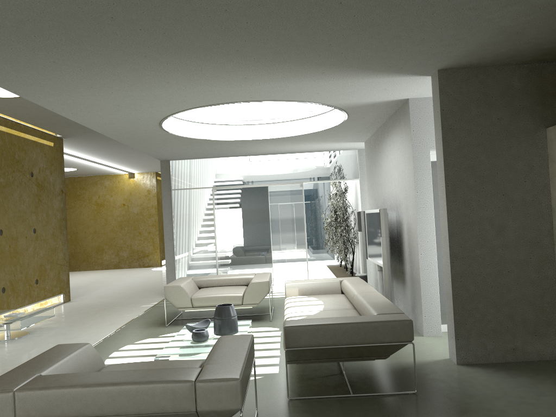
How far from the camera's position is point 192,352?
4545 millimetres

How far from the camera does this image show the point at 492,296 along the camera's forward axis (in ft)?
14.4

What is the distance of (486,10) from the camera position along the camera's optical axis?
3.16m

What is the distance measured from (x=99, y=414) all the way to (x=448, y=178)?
3400 mm

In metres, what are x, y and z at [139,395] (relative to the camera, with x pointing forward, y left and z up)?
(2.57, 0.74, -1.00)

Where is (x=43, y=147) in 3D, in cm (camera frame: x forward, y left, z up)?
(900, 438, 114)

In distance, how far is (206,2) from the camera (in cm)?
282

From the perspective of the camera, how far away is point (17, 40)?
10.5ft

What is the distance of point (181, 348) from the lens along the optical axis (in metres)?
4.71

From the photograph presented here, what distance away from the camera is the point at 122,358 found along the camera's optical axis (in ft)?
17.2

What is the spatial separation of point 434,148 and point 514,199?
4.20 feet

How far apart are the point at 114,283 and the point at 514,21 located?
11.2m

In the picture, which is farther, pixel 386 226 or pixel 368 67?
pixel 386 226

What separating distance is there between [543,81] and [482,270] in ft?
5.97

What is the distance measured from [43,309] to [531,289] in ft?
20.8

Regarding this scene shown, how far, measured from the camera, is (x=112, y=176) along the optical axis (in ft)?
54.9

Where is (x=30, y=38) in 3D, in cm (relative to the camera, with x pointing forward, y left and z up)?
(320, 164, 113)

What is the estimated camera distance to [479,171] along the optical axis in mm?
4406

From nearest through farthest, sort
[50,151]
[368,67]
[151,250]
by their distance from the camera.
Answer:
[368,67]
[50,151]
[151,250]

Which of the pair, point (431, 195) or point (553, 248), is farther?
point (431, 195)

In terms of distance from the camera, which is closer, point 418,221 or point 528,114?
point 528,114

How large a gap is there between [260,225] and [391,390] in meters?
5.82

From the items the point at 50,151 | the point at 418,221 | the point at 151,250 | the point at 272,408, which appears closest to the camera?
the point at 272,408
